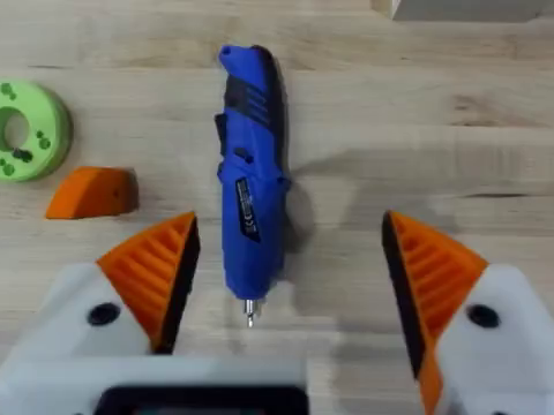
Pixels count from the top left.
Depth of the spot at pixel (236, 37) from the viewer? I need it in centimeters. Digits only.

36.5

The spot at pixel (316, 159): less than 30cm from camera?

No

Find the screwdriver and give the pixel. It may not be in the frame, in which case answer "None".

(252, 173)

